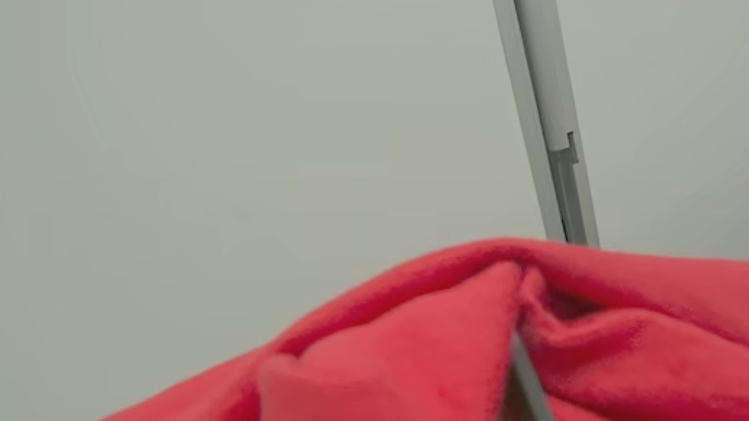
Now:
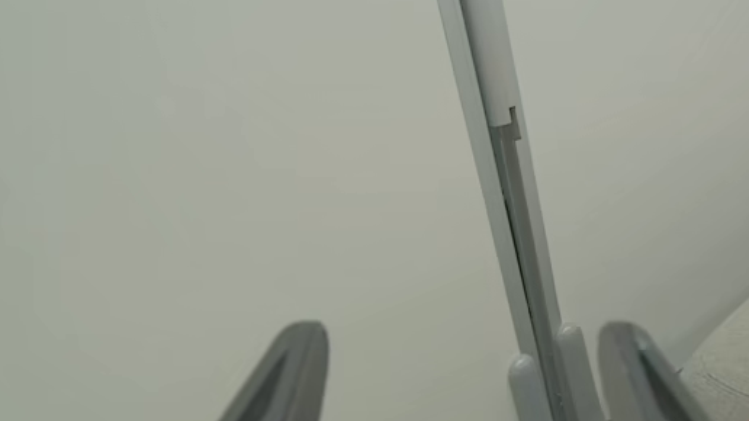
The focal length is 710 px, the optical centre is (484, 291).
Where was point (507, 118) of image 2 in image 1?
[565, 143]
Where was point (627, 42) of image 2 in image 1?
[682, 64]
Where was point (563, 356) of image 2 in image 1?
hidden
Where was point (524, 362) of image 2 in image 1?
hidden
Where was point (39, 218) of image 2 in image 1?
[140, 239]
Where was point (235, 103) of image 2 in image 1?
[314, 132]
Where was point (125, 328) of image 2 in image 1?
[213, 340]
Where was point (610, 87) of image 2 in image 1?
[664, 108]
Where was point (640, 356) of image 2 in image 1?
moved
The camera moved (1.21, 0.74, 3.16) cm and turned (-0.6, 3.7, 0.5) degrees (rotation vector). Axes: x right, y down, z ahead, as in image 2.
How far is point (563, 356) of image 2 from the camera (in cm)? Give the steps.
Same point in image 1: hidden, so can't triangulate
Depth ≈ 83.3 cm
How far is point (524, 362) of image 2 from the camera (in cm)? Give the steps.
Same point in image 1: hidden, so can't triangulate
Depth ≈ 79.1 cm
